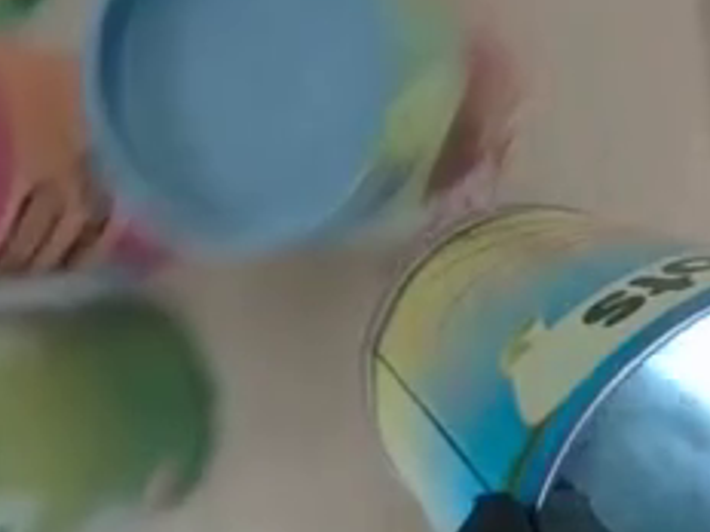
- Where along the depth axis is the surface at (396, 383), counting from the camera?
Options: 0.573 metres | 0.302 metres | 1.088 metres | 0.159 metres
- 0.159 metres
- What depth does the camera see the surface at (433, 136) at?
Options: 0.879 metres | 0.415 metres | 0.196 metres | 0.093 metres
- 0.196 metres
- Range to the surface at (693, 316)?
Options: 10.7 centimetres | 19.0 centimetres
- 10.7 centimetres
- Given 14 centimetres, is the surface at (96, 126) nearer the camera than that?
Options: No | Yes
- No
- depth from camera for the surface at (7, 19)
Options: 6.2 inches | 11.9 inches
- 11.9 inches
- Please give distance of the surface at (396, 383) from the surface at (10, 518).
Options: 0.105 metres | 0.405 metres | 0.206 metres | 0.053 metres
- 0.105 metres
